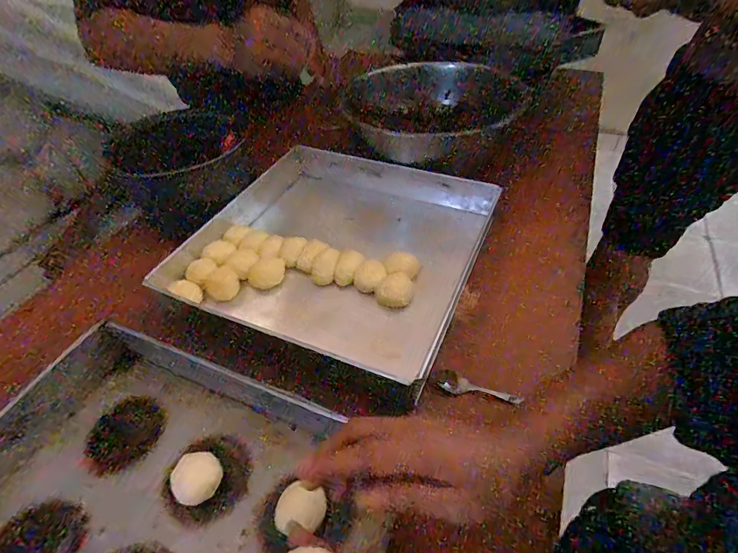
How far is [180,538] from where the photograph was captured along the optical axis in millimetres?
393

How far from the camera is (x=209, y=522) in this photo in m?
0.402

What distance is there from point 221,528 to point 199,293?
0.324 meters

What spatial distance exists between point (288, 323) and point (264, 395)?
0.167m

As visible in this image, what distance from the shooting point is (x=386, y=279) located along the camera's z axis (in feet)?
2.010

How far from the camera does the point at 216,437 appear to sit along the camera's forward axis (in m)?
0.444

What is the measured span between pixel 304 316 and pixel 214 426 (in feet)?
0.683

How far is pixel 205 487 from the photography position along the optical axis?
0.418m

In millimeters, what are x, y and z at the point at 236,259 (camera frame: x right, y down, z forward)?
(-209, -27, 639)

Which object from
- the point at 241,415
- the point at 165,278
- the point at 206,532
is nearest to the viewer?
the point at 206,532

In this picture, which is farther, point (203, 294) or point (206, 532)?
point (203, 294)

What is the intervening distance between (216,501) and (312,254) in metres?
0.355

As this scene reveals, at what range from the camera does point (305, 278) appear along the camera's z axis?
0.631 metres

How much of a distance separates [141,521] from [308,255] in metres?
0.388

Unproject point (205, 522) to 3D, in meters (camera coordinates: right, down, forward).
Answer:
(-0.163, 0.246, 0.402)

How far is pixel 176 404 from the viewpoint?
45.9cm

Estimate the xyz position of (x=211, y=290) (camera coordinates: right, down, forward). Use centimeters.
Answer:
(-23.8, 2.1, 61.2)

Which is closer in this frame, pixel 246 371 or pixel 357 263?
pixel 246 371

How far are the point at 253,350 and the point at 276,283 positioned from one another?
175 millimetres

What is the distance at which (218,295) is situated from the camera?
0.612 m

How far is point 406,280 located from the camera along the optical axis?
23.89 inches

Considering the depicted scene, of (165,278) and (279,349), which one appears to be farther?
(165,278)

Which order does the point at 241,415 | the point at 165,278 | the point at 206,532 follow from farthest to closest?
1. the point at 165,278
2. the point at 241,415
3. the point at 206,532
